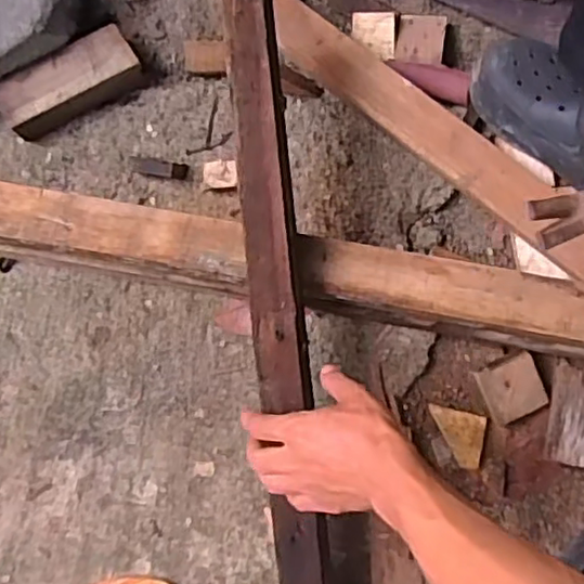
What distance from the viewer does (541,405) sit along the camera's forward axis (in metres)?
0.707

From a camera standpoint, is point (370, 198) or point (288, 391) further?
point (370, 198)

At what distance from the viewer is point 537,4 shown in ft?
2.483

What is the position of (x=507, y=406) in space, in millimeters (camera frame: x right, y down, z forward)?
(229, 119, 717)

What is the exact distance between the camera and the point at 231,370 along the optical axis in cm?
75.8

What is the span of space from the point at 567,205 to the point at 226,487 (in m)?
0.447

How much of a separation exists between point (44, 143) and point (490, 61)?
512mm

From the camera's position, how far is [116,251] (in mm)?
709

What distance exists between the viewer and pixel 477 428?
72.2 centimetres

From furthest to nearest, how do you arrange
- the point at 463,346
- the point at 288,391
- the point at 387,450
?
the point at 463,346
the point at 288,391
the point at 387,450

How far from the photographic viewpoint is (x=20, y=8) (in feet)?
2.439

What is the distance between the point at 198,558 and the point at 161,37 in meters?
0.582

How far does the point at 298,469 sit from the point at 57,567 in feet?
1.105

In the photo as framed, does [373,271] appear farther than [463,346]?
No

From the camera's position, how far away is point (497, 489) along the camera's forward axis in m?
0.721

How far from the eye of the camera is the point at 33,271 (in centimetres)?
79.6

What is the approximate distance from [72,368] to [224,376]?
162 millimetres

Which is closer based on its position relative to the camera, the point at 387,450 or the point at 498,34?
the point at 387,450

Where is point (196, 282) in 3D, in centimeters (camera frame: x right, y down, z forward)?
(-9.5, -1.4, 73.6)

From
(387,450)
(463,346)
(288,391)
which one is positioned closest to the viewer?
(387,450)

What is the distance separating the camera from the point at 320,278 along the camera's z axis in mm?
677

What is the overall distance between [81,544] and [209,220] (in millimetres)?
347

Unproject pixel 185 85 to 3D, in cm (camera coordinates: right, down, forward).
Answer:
(-12.3, -25.0, 82.2)
